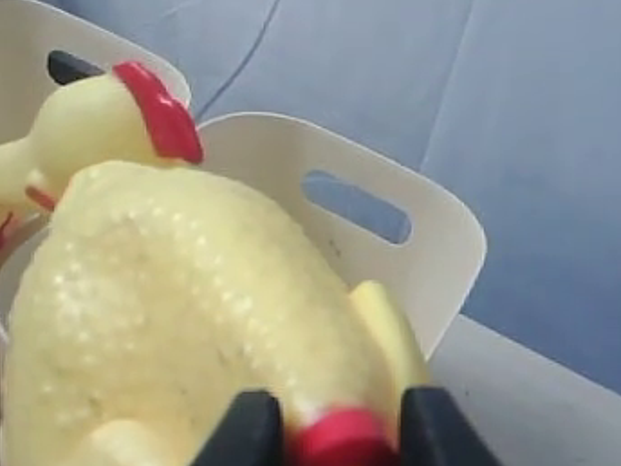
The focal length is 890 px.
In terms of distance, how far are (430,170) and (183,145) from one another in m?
0.491

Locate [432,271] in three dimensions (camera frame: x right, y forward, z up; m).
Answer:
(0.071, 0.518, -0.023)

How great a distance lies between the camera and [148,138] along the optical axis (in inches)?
10.89

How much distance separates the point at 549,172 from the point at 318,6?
231 mm

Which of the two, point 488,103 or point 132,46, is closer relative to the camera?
point 132,46

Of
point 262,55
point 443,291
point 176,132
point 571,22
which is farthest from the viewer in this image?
point 262,55

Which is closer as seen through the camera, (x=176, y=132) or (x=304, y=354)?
(x=304, y=354)

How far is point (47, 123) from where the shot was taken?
29.3 centimetres

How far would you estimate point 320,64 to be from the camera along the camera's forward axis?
753mm

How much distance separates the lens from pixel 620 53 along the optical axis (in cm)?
61.6

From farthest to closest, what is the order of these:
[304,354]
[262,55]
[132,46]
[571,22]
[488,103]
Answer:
1. [262,55]
2. [488,103]
3. [571,22]
4. [132,46]
5. [304,354]

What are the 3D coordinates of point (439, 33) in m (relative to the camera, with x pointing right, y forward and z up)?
(0.100, 0.681, 0.154)

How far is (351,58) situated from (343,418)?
650 mm

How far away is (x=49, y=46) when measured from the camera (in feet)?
1.915

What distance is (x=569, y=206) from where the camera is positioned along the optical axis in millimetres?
690

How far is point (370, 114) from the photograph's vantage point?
74.9 centimetres

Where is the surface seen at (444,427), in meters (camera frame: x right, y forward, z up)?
(0.015, 0.102, -0.022)

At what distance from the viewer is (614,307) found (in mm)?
710

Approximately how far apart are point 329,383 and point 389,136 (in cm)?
64.9

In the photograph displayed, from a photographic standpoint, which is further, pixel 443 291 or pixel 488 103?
pixel 488 103

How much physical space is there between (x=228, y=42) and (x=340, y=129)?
13.0 cm

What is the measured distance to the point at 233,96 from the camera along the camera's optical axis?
819mm

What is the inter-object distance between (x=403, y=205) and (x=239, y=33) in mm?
324
